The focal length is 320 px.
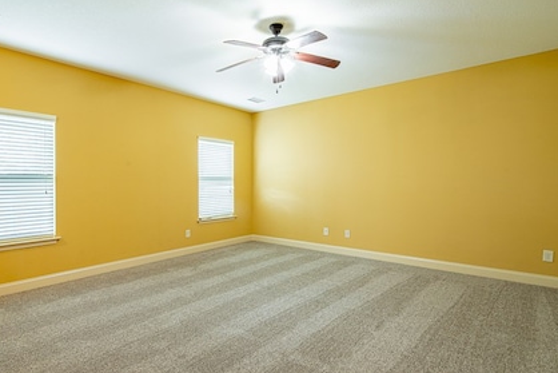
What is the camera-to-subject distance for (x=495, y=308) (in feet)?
10.7

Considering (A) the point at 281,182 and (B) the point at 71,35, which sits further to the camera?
(A) the point at 281,182

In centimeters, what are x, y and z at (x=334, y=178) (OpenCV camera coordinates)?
(91, -14, 558)

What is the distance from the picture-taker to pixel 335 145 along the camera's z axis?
18.2ft

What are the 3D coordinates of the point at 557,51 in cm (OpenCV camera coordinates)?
(311, -152, 385)

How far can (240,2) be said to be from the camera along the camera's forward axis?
8.52 ft

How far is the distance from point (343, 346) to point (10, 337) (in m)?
2.61

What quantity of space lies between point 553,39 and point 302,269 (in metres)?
3.82

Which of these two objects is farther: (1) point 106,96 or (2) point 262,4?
(1) point 106,96

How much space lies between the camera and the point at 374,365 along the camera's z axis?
219 cm

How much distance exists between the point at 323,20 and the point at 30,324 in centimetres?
374

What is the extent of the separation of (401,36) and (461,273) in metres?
3.10

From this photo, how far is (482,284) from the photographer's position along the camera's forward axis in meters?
3.98

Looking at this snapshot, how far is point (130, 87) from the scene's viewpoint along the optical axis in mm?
4484

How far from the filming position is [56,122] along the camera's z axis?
3.70 meters

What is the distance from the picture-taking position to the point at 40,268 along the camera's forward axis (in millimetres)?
3576

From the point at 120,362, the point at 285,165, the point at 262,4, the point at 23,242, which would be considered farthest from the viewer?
the point at 285,165

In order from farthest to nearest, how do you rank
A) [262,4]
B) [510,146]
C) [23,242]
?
[510,146]
[23,242]
[262,4]

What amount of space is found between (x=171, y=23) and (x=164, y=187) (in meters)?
2.70

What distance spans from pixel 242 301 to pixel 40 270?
2.45 metres

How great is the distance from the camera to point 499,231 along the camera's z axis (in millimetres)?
4208

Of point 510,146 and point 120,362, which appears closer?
point 120,362

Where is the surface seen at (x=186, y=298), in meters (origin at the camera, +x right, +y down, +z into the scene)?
(-0.99, 1.17, 3.31)
